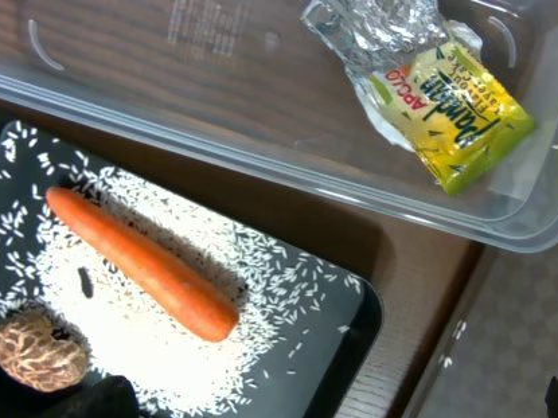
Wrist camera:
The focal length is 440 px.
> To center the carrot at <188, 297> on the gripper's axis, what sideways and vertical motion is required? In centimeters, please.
left 9.2 centimeters, down 7.2 centimeters
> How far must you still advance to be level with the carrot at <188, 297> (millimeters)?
about 149 millimeters
